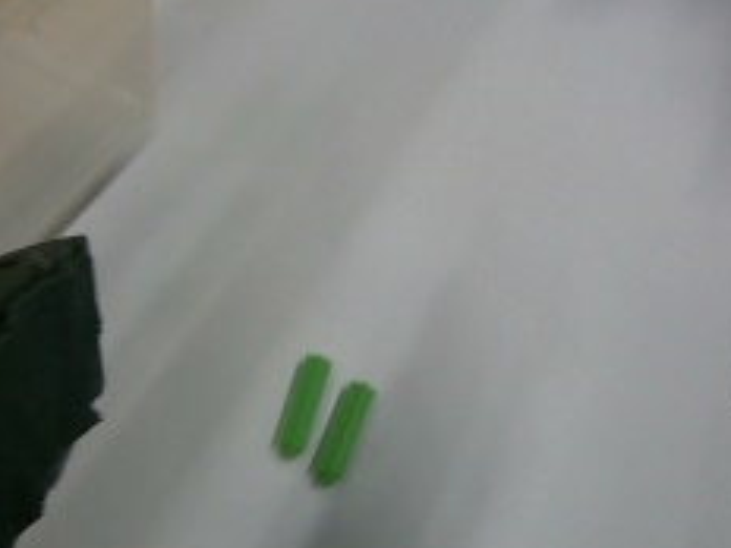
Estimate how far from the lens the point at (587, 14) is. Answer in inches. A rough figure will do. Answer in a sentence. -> In camera coordinates, the point at (587, 14) has a depth of 10 in.
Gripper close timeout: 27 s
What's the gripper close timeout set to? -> 27 s
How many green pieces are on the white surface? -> There are two green pieces.
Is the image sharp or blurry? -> Blurry and soft
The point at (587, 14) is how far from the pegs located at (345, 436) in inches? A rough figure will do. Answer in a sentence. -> The real-world distance between the pegs located at (345, 436) and the point at (587, 14) is approximately 8 in.
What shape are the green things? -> Long thin rods with tapered ends
